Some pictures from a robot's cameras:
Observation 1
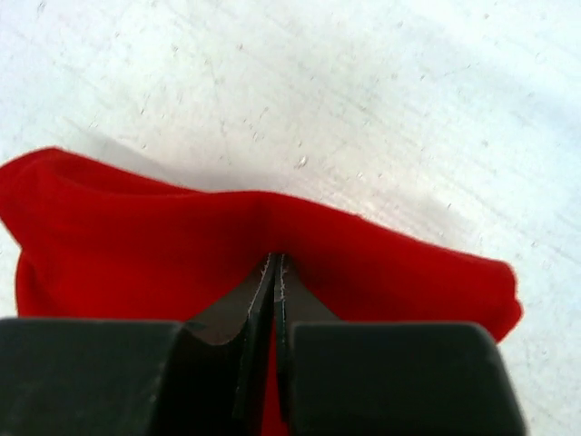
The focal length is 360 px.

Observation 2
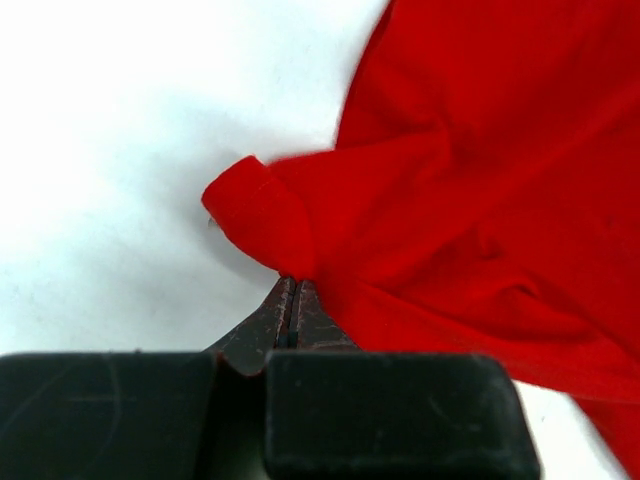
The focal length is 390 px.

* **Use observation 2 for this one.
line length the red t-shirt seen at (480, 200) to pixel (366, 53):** 0.082 meters
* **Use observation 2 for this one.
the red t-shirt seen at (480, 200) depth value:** 0.172 meters
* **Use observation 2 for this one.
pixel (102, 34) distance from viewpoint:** 0.167 meters
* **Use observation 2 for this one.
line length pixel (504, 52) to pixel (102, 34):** 0.174 meters
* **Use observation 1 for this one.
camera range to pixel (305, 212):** 0.136 meters
